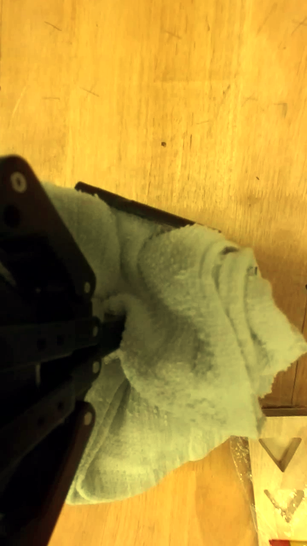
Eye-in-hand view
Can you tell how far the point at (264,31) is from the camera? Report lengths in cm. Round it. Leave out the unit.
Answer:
26
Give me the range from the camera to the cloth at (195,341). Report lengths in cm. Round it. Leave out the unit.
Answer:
15
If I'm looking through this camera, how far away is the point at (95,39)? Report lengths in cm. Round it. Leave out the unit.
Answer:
28
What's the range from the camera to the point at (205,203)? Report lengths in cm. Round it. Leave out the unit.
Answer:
28
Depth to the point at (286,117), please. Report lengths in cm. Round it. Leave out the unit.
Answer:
26
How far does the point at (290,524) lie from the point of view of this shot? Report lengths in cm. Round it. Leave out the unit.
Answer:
28
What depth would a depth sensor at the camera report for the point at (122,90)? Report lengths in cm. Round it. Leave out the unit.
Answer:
28
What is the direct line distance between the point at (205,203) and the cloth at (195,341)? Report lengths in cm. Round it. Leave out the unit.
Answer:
16
